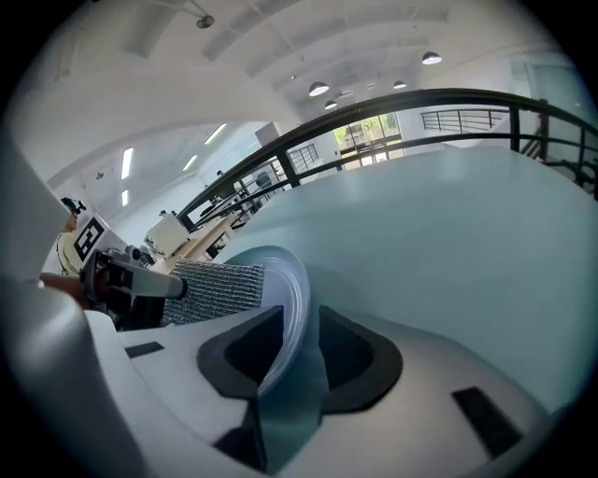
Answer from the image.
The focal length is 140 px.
Q: How far is the scrubber near (215, 291) from where the picture was taken?
A: The camera is separated from the scrubber near (215, 291) by 140 mm.
Q: Estimate the distance that separates point (228, 139) and the scrubber near (215, 291).
A: The real-world distance between point (228, 139) and the scrubber near (215, 291) is approximately 6472 mm.
Q: How far does point (258, 211) lie from the point of view of this shot?
A: Point (258, 211) sits 615 mm from the camera.
Q: I'm trying to figure out how much farther back point (172, 199) is than point (279, 297). Any idea?
A: Relative to point (279, 297), point (172, 199) is further back by 4076 mm.
Q: Give me the depth of point (328, 145).
A: Seen from the camera, point (328, 145) lies at a depth of 5892 mm.
Q: Does point (228, 139) fall at a range of less than 8000 mm from the camera? Reply YES or NO.
A: YES
Q: what is distance between point (258, 211) and point (279, 297)
A: distance from point (258, 211) to point (279, 297) is roughly 521 mm
